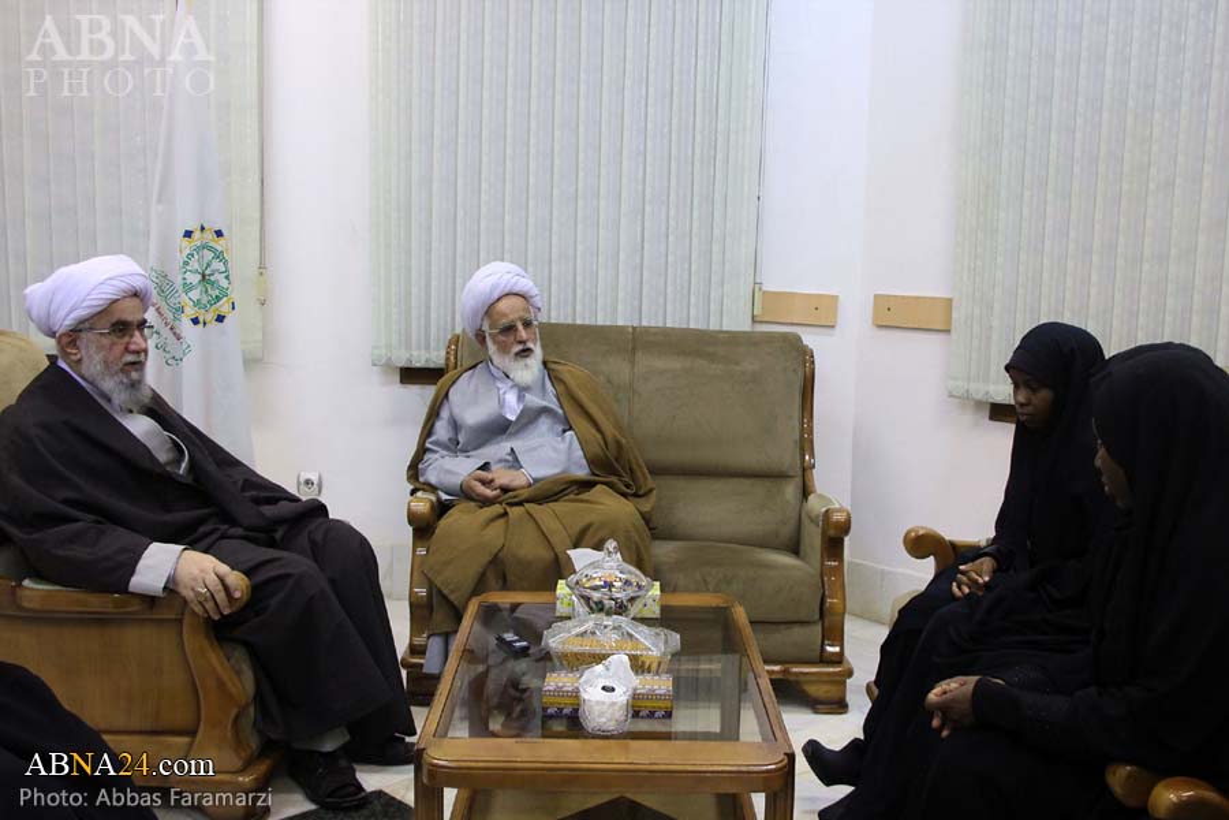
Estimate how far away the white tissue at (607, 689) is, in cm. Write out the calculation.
Edges: (612, 655), (612, 735)
Real size ≈ 15.6 cm
Apparent size = 735 − 655 = 80 px
Focal length ≈ 1150 px
Depth = focal length × real size ÷ apparent size = 1150 × 15.6 ÷ 80 = 224.2 cm
